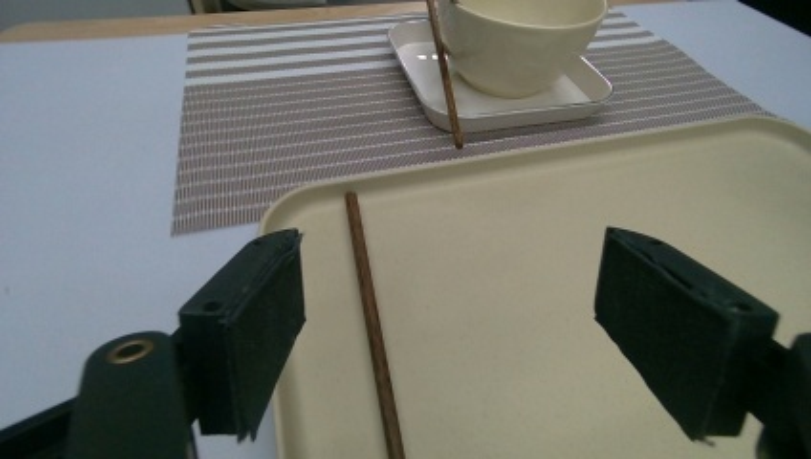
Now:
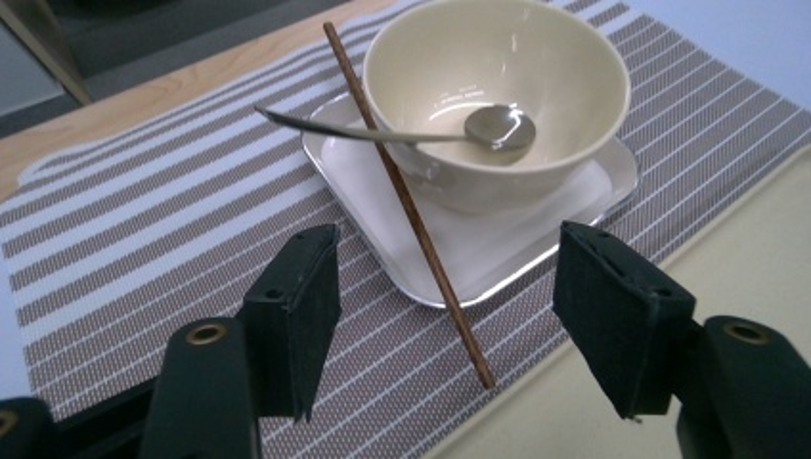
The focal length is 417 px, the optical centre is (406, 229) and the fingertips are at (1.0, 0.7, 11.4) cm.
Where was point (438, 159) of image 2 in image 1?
[469, 14]
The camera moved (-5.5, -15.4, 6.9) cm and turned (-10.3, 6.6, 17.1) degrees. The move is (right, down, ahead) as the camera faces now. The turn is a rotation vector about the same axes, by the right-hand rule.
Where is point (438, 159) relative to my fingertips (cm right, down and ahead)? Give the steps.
In image 1: (469, 14)
Lens distortion: small
Corrected for the turn = (469, 14) rotated by (10.3, -6.6, -17.1) degrees = (340, -93)
Disparity in y = -93 − 159 = -252 px
Pixels from centre = -93 − 229 = -322 px
Depth = (focal length × move down − pixels from centre × move ahead) ÷ disparity = (417 × (-15.4) − (-322) × 6.9) ÷ (-252) = (-6421.8 − (-2221.8)) ÷ (-252) = -4200 ÷ (-252) = 16.7 cm
Right of the camera = (x − centre x) × depth ÷ focal length = (438 − 406) × 16.7 ÷ 417 = 1.3 cm
Down from the camera = (y − centre y) × depth ÷ focal length = (159 − 229) × 16.7 ÷ 417 = -2.8 cm
Offset = (right, down, depth) − fingertips = (1.3, -2.8, 16.7) − (1.0, 0.7, 11.4) = (0.3, -3.5, 5.3) cm
Between the fingers? no
